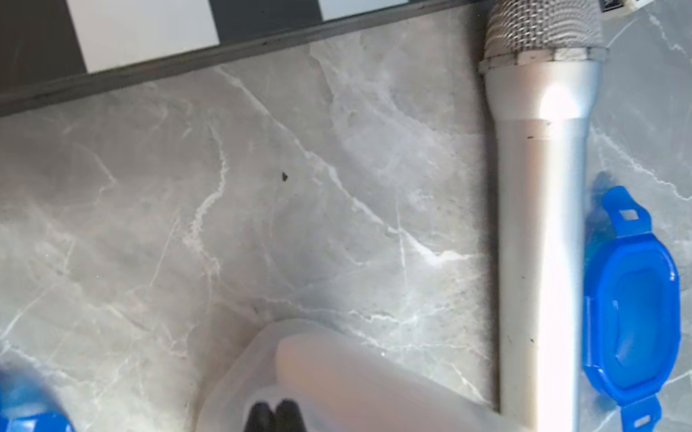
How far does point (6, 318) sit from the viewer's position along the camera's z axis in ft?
0.427

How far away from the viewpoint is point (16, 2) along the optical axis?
3.73 inches

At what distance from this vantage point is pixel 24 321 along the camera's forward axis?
133mm

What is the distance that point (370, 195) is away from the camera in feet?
0.664

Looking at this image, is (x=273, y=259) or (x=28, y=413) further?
(x=273, y=259)

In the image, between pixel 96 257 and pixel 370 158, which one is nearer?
pixel 96 257

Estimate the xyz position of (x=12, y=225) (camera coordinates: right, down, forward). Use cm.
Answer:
(-10.1, 0.3, 12.9)

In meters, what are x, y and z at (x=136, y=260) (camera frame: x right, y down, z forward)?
(-0.071, 0.014, 0.150)

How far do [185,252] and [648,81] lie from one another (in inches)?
11.96

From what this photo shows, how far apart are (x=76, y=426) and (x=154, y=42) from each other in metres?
0.115

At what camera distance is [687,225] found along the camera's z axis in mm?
349

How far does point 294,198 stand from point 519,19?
0.118 metres

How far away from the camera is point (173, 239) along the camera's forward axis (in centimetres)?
15.7

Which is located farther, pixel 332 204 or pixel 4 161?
pixel 332 204

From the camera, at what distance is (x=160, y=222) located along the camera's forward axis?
0.153 metres

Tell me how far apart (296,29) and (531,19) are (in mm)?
113

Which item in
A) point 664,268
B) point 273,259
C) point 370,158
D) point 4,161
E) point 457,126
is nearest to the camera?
point 4,161

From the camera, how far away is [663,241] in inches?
13.16

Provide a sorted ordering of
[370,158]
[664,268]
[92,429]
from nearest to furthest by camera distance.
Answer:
[92,429]
[370,158]
[664,268]

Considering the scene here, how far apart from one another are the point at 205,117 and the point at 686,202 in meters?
0.331

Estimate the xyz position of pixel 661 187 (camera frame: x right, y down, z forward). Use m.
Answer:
(0.195, -0.020, 0.330)

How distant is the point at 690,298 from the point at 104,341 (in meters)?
0.367

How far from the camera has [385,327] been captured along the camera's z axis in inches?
8.32
